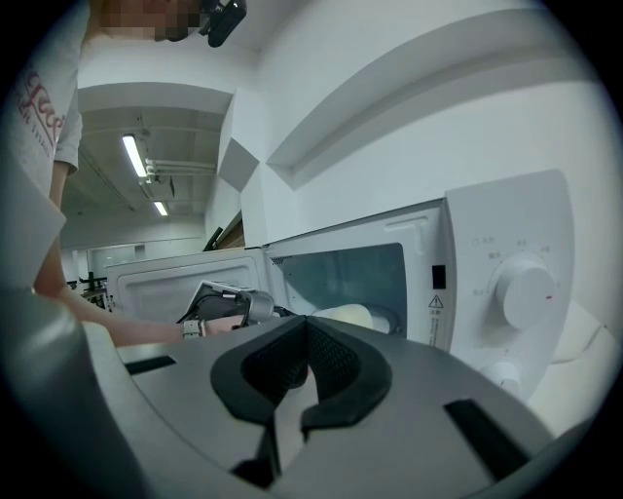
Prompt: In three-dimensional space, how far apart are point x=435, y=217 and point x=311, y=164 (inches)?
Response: 27.5

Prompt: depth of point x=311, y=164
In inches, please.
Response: 26.7

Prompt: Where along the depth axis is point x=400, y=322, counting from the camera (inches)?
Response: 10.3

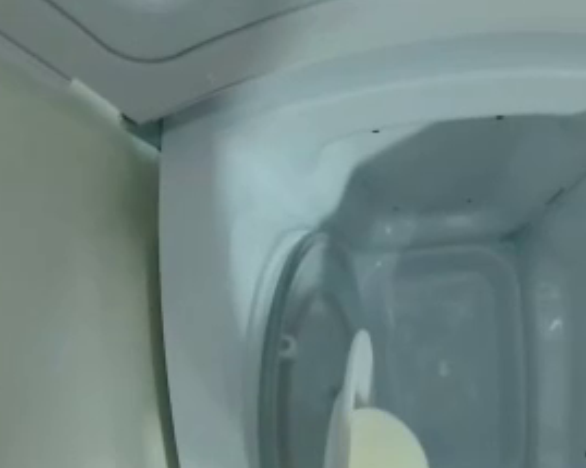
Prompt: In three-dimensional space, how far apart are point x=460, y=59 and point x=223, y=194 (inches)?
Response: 3.7

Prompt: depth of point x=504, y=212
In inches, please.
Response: 10.2

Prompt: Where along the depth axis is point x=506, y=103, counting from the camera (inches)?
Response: 4.3

